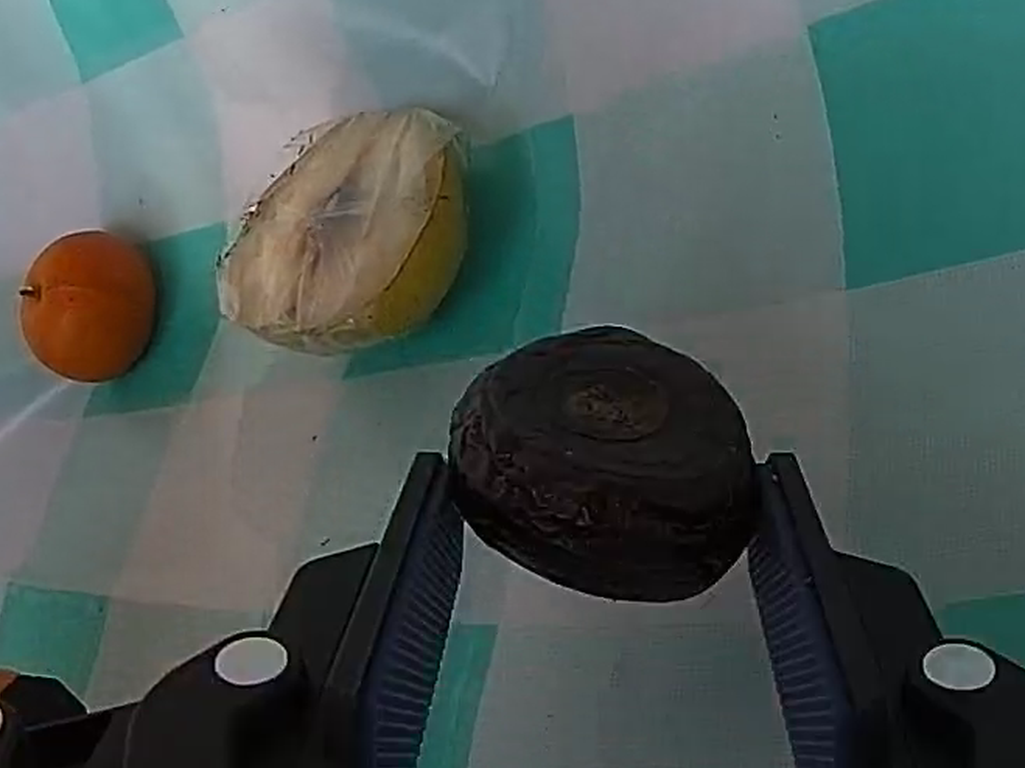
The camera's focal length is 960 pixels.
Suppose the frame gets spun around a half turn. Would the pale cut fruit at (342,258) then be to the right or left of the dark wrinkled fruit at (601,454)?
right

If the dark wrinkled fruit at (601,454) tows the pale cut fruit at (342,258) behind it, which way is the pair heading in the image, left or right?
right

